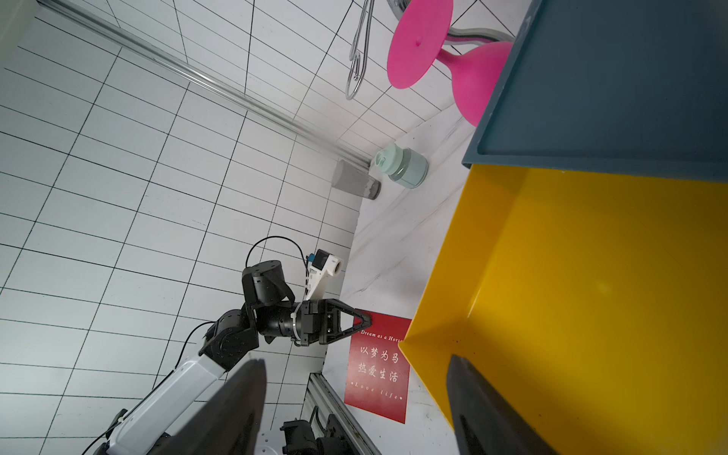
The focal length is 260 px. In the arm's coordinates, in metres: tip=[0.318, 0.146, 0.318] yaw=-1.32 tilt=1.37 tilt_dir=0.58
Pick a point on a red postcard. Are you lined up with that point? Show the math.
Red postcard: pixel (377, 375)
Spot straight below the gripper: (573, 414)
Gap right in the picture ~ -0.266 m
Gap up in the picture ~ 0.078 m
Picture right, in the arm's axes = (cos(yaw), sin(yaw)) = (cos(-1.32), sin(-1.32)) = (0.248, -0.969)
Picture up, in the arm's axes = (-sin(yaw), cos(yaw)) = (0.969, 0.248)
Move = gap right * picture right + gap up * picture up = -0.266 * (0.248, -0.969) + 0.078 * (0.969, 0.248) = (0.010, 0.277) m
Goal = tip + move = (0.318, 0.146) + (0.010, 0.277) = (0.328, 0.423) m
Length of the move = sqrt(0.010**2 + 0.277**2) = 0.277 m
Lined up (within 0.02 m)? 0.277 >= 0.02, so no
